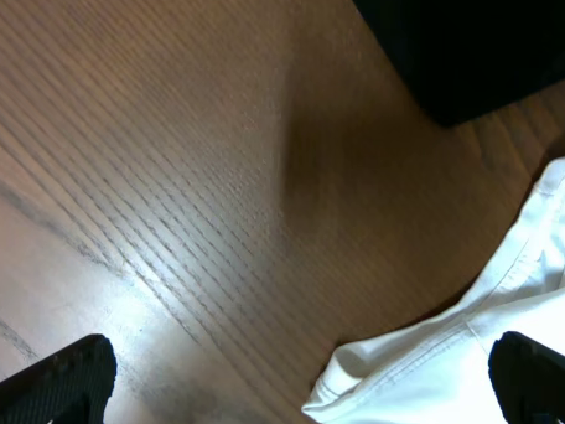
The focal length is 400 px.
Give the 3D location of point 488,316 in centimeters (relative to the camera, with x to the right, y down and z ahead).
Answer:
(10.8, 5.5, 20.4)

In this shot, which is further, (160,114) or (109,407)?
(109,407)

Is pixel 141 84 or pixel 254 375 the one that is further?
pixel 254 375

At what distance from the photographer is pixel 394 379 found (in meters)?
0.209

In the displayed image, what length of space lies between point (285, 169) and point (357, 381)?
0.118 m

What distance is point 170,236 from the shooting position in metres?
0.213

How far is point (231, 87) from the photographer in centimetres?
20.3

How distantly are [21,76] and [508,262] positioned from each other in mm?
268

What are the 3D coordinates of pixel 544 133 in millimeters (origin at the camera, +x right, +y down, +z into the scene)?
(141, -42, 208)

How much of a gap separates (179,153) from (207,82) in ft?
0.125

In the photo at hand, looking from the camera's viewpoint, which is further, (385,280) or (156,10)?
(385,280)

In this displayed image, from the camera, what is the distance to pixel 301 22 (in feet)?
0.653

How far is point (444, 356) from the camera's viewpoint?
0.206 meters

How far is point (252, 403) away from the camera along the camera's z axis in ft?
0.748

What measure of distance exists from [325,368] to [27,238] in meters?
0.173

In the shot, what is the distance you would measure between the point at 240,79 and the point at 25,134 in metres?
0.110

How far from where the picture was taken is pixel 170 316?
0.721ft

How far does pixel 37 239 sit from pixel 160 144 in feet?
0.265

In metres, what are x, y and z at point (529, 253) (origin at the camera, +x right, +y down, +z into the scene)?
(0.135, 0.023, 0.211)

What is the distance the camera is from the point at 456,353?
0.206 meters

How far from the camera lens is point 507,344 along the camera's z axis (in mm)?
87
